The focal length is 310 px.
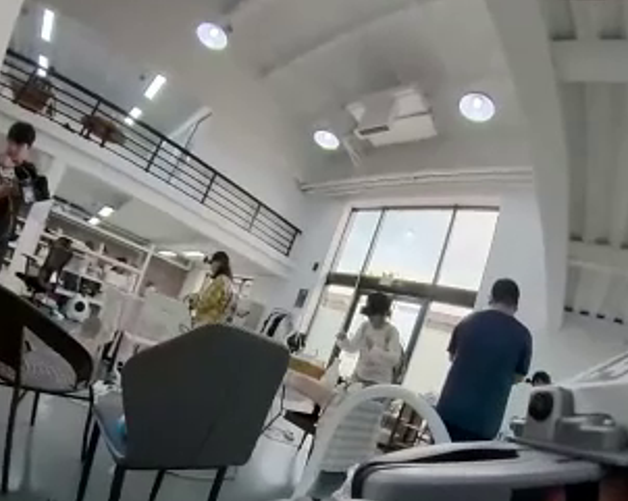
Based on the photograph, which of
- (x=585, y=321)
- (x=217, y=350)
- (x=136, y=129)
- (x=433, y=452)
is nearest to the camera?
(x=433, y=452)

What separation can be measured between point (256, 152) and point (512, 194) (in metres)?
4.548

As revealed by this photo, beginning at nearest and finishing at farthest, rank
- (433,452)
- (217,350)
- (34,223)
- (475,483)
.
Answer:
(475,483), (433,452), (217,350), (34,223)

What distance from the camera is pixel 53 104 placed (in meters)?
4.275

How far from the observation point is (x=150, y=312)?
2317 mm

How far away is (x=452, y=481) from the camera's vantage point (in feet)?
0.300

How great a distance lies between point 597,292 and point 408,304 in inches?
108.32

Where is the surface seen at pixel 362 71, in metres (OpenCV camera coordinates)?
(0.723, -2.740, 4.807)

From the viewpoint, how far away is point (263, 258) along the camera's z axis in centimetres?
640.2

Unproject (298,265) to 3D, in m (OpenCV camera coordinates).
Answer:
(-0.324, 0.295, 6.731)

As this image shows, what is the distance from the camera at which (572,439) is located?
11.2 centimetres

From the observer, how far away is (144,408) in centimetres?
58.4

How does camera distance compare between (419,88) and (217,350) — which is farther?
(419,88)

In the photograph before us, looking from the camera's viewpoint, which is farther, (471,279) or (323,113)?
(323,113)

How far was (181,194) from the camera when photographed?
5.359 meters

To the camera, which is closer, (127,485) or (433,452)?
(433,452)

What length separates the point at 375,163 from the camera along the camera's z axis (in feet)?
19.735

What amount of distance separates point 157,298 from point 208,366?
1.974 metres

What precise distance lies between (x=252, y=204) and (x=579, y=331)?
5771mm

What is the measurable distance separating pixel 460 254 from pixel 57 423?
5.259 meters

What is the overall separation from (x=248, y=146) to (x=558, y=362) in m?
6.186

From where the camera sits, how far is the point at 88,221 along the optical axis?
4930 mm

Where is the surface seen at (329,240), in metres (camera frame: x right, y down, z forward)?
(0.310, -0.213, 6.460)
